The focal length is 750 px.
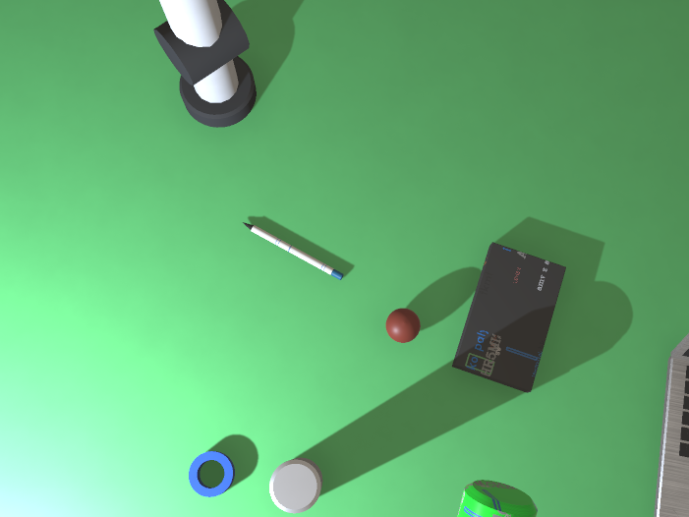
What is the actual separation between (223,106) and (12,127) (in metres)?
0.28

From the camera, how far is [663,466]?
0.90m

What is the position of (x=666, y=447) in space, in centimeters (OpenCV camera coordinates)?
(39.2, 23.0, 90.2)

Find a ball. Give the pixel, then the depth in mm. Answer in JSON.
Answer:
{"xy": [403, 325], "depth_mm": 903}

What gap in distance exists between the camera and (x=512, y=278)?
37.03 inches

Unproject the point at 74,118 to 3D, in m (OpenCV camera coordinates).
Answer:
(-0.359, -0.186, 1.007)

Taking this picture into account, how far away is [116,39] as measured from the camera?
103.6 centimetres

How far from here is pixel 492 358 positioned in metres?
0.92

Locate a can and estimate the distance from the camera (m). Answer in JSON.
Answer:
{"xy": [296, 485], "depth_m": 0.769}

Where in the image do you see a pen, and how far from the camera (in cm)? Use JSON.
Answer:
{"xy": [295, 251], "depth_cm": 95.8}

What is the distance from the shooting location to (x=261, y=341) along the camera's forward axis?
93.8 centimetres

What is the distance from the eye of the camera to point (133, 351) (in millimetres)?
933

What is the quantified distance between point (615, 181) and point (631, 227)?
0.07 metres

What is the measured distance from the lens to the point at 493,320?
3.042 feet

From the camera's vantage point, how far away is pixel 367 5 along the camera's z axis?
1055 millimetres

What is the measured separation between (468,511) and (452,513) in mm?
265
